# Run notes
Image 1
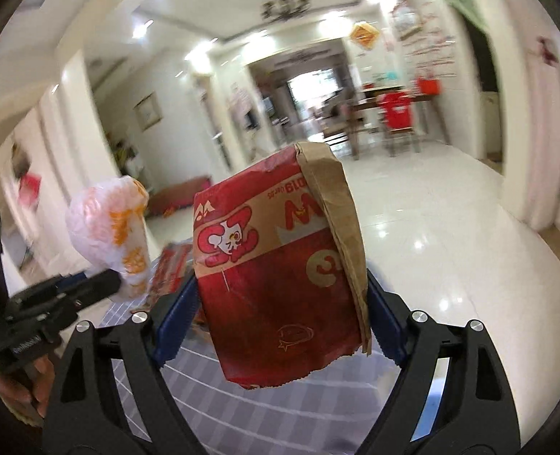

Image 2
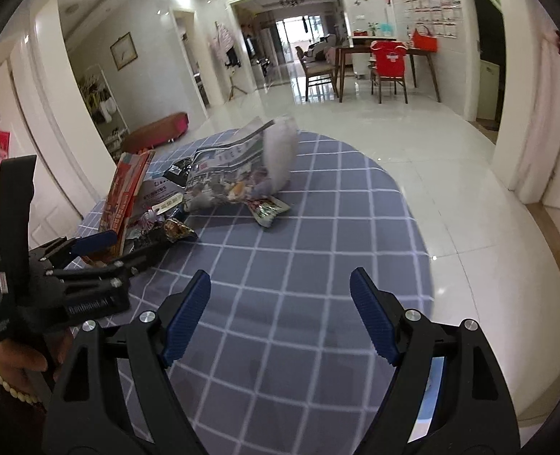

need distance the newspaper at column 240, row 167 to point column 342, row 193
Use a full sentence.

Point column 342, row 193 lies at a distance from the newspaper at column 240, row 167 of about 0.11 m.

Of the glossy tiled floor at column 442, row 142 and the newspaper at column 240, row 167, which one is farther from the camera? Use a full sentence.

Ranking the newspaper at column 240, row 167 and the glossy tiled floor at column 442, row 142 by depth, the farther comes out as the glossy tiled floor.

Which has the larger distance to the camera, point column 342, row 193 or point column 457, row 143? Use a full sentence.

Measured from the camera, the farther of point column 342, row 193 and point column 457, row 143 is point column 457, row 143.

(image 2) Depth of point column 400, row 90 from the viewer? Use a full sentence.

From the lens, point column 400, row 90 is about 2.33 m away.

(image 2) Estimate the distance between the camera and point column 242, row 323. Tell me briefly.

Point column 242, row 323 is at a depth of 0.15 m.

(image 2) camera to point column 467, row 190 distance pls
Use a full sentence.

Looking through the camera, point column 467, row 190 is about 1.00 m away.

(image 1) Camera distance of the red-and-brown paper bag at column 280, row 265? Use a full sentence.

The depth of the red-and-brown paper bag at column 280, row 265 is 0.10 m.

